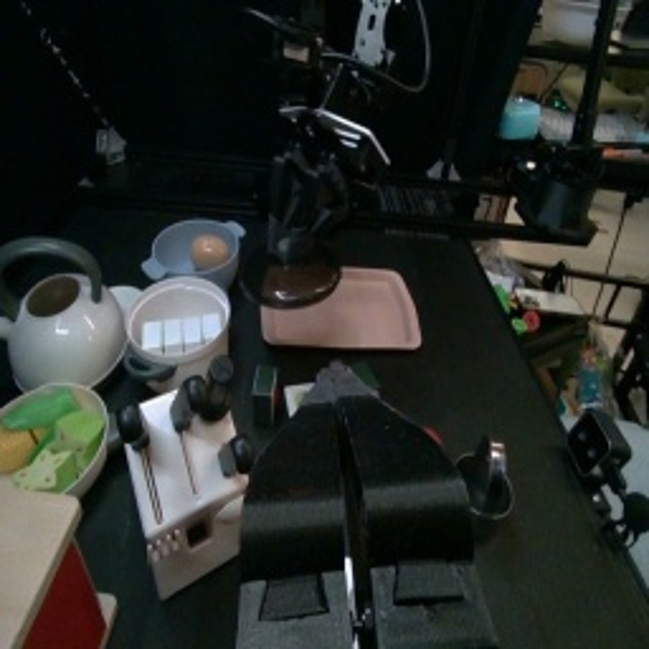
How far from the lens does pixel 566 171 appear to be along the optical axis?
2.591 ft

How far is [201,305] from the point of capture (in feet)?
1.84

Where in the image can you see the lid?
(300,287)

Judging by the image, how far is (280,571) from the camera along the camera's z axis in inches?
2.50
